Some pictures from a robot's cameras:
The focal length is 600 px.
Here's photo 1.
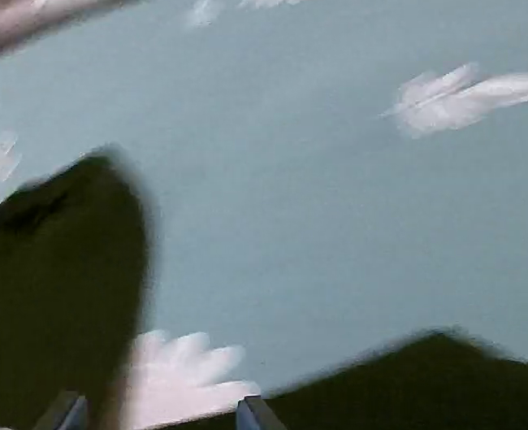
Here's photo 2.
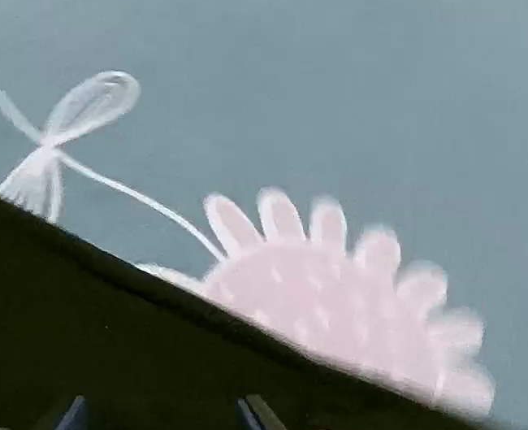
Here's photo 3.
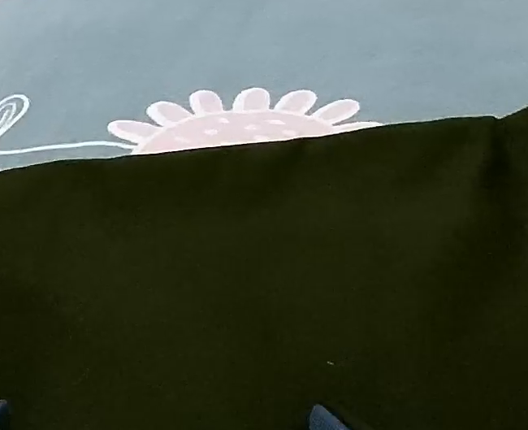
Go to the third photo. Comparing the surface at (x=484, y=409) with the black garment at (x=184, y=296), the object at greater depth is the black garment at (x=184, y=296).
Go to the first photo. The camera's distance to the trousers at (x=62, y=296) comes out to 0.373 meters.
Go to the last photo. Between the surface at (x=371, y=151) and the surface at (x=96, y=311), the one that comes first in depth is the surface at (x=96, y=311).
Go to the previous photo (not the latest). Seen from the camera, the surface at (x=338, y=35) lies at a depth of 0.363 meters.
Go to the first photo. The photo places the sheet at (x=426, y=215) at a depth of 0.327 meters.
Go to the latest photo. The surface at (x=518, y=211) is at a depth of 0.220 meters.
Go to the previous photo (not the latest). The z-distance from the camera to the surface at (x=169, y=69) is 0.314 meters.
